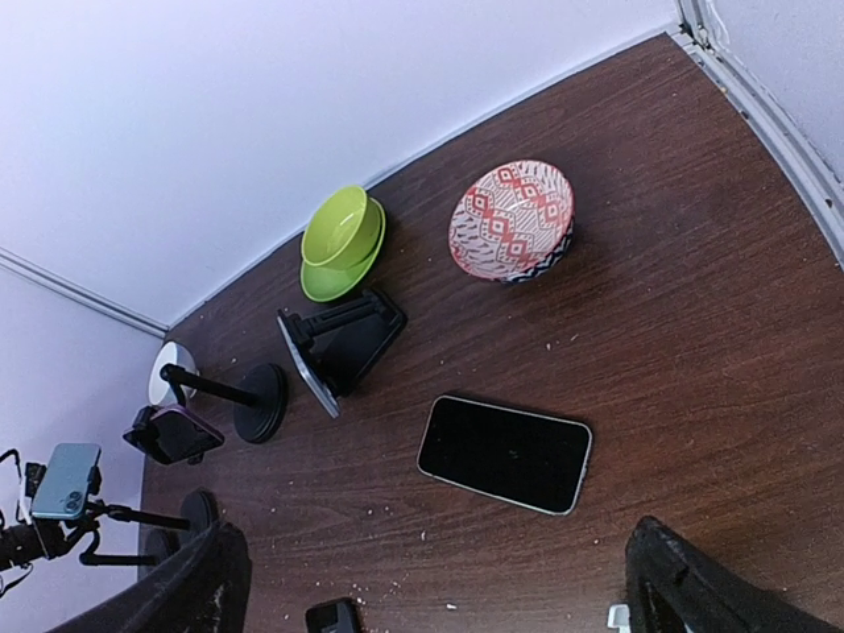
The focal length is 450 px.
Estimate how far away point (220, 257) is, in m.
0.760
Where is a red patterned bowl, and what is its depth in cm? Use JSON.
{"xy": [514, 216], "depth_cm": 41.6}
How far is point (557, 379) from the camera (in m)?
0.346
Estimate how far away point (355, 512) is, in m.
0.411
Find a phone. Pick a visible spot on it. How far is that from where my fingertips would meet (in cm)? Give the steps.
Where the fingertips would meet: pixel (435, 552), depth ≈ 9.2 cm
Phone: pixel (522, 458), depth ≈ 32.9 cm
Forward = object depth - fingertip depth = 32.9 - 9.2 = 23.7 cm
Right of the fingertips ≈ 7.1 cm
Down from the fingertips ≈ 5.7 cm
Total distance = √(forward² + right² + down²) = √(23.7² + 7.1² + 5.7²) = 25.4 cm
